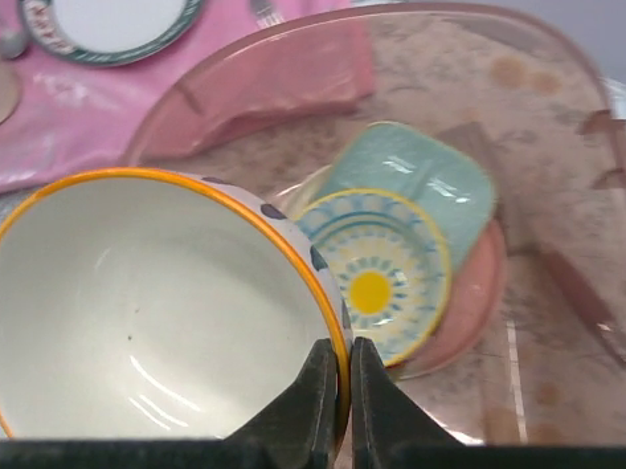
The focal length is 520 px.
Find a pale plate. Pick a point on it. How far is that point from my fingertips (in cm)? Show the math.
Where the fingertips would meet: at (346, 351), depth ~ 14.9 cm
Pale plate: at (93, 12), depth ~ 55.0 cm
Ahead = object depth - fingertip depth = 55.0 - 14.9 = 40.1 cm
Right of the fingertips ~ -27.4 cm
Down from the fingertips ~ -30.9 cm
Distance = sqrt(ahead**2 + right**2 + down**2) = sqrt(40.1**2 + (-27.4)**2 + (-30.9)**2) = 57.6 cm
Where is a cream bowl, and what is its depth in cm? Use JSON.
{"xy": [152, 304], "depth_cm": 17.9}
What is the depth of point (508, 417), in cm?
43.4
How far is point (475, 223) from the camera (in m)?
0.429
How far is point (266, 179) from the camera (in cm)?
50.1
